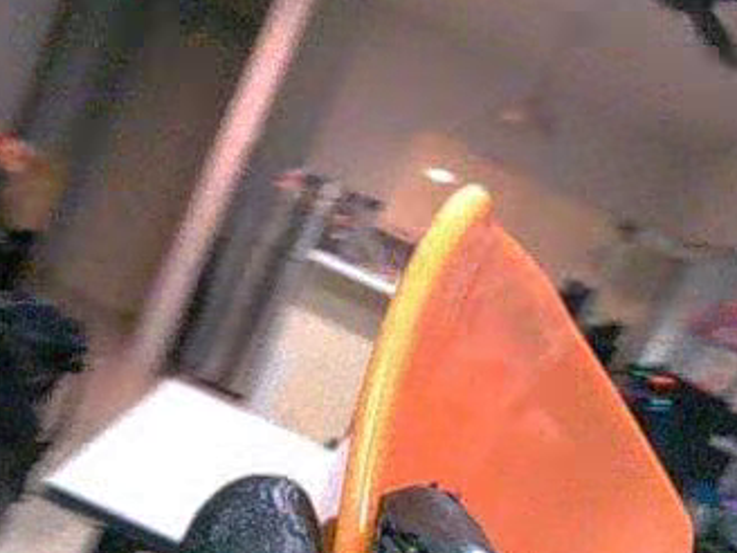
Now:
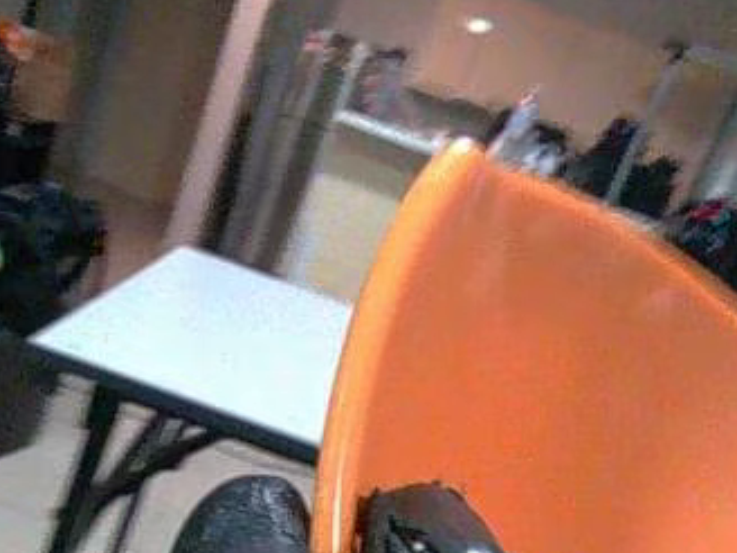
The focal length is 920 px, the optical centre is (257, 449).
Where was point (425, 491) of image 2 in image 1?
on the gripper
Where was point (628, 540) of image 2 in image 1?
out of view
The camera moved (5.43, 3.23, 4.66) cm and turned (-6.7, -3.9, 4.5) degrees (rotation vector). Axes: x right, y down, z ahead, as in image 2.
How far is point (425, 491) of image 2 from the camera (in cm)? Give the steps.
In image 1: it moves with the camera, so can't triangulate
Depth ≈ 8.6 cm
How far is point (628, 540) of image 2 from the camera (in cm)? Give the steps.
In image 1: out of view, so can't triangulate
Depth ≈ 17.6 cm
